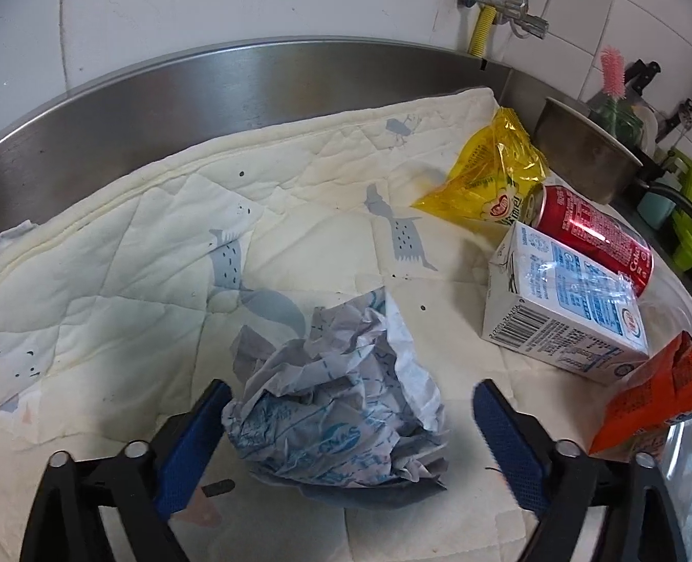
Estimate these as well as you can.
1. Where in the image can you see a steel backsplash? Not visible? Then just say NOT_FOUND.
column 249, row 82
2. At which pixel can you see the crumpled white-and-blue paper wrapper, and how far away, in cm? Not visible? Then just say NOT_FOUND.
column 334, row 400, 7.6 cm
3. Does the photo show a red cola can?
Yes
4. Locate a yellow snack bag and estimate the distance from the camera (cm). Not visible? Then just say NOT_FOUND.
column 488, row 179, 18.6 cm
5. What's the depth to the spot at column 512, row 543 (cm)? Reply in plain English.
Roughly 8.8 cm from the viewpoint.
